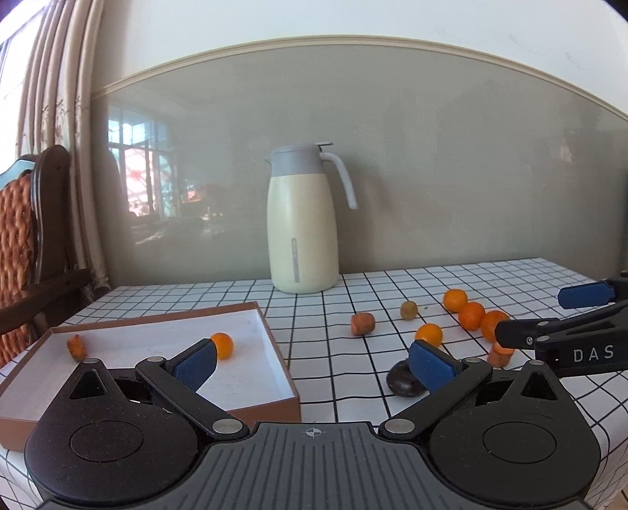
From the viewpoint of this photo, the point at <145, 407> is 6 cm away.
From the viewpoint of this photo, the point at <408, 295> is 50 cm away.
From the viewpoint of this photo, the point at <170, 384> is 8 cm away.
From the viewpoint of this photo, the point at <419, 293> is 50 cm away.
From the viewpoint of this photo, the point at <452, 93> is 56 cm away.
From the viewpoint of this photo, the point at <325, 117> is 59 cm away.
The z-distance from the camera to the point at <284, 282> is 54 cm.
